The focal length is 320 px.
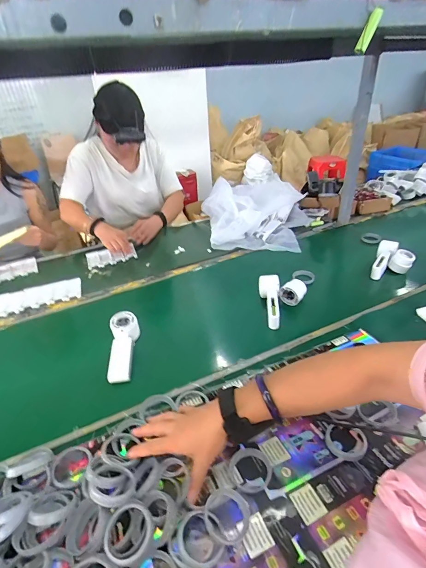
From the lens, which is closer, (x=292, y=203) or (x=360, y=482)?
(x=360, y=482)

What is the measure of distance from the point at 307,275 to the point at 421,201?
73.2 centimetres

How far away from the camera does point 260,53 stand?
0.719m

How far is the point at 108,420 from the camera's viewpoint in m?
0.546

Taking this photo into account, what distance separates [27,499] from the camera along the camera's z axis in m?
0.421

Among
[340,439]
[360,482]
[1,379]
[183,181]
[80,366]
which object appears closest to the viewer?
[360,482]

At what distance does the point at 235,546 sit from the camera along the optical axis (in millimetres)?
391

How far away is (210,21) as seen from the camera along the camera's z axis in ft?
1.152

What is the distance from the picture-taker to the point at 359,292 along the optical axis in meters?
0.881

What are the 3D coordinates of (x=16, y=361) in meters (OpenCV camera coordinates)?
(-0.603, 0.237, 0.980)

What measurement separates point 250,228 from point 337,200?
0.343 m

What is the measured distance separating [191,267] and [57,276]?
0.425m

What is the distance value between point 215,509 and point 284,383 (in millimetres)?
192

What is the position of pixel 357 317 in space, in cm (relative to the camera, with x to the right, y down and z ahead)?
(32.9, 7.7, 72.3)

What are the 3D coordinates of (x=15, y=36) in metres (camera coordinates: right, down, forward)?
(-0.180, -0.226, 0.292)

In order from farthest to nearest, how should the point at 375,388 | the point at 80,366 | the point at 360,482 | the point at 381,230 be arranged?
the point at 381,230
the point at 80,366
the point at 360,482
the point at 375,388

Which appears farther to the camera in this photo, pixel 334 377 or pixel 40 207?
pixel 40 207

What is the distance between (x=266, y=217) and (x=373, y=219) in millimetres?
407

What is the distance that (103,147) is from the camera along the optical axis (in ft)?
4.062

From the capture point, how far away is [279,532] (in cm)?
40.3

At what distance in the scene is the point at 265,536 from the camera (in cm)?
40.0

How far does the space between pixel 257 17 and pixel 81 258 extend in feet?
2.980

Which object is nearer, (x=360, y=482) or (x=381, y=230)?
(x=360, y=482)
